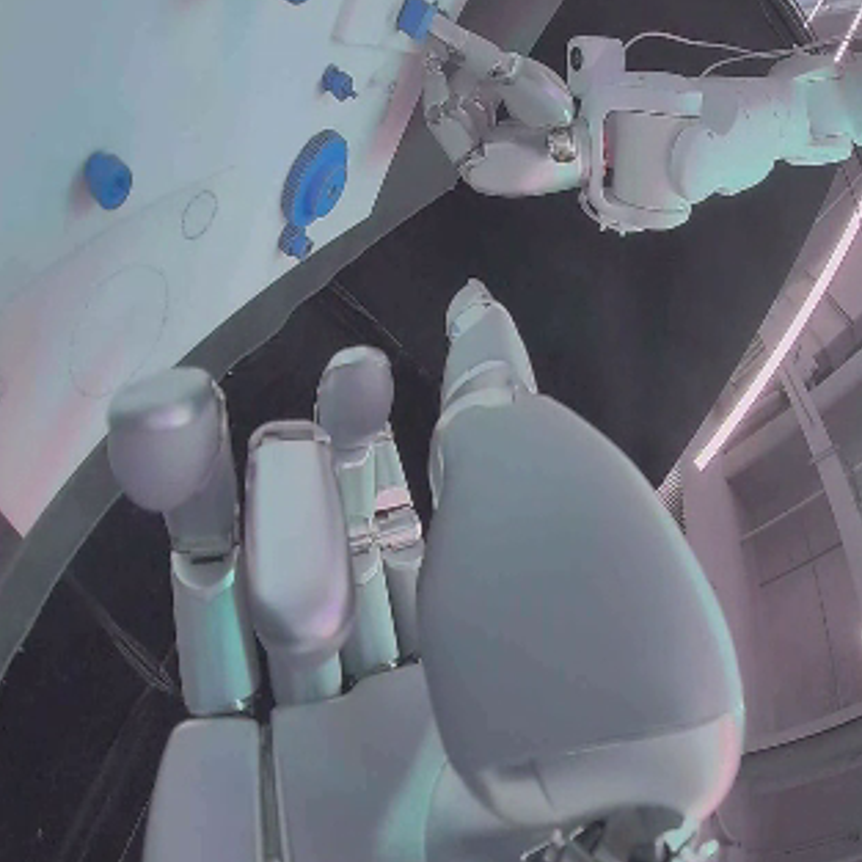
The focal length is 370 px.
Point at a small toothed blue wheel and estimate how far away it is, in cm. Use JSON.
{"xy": [318, 177], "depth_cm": 22.0}
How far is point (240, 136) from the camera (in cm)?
14.7
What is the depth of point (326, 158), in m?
0.217
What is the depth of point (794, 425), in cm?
206.5
